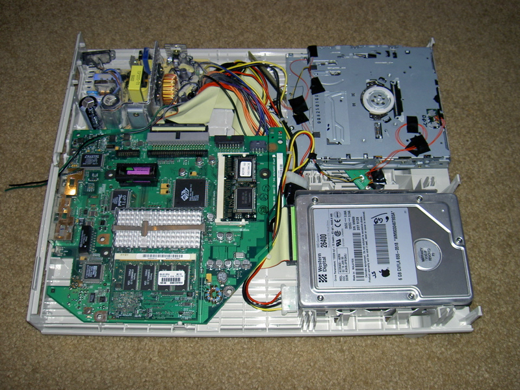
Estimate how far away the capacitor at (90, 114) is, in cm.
58.4
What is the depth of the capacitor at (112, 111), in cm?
58.5
